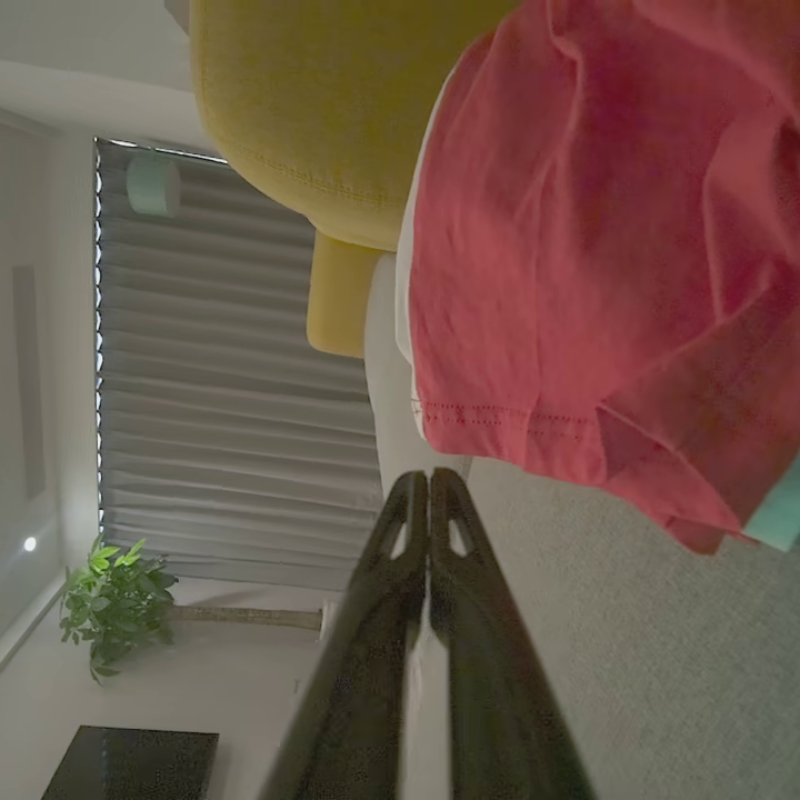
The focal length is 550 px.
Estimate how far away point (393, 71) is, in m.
0.459
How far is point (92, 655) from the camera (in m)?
3.250
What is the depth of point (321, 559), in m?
4.345
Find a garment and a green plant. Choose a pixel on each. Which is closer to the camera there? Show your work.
Garment: pixel (657, 179), depth ~ 13.2 cm
Green plant: pixel (113, 598), depth ~ 335.8 cm
Compare the depths: 13.2 < 335.8
Answer: garment
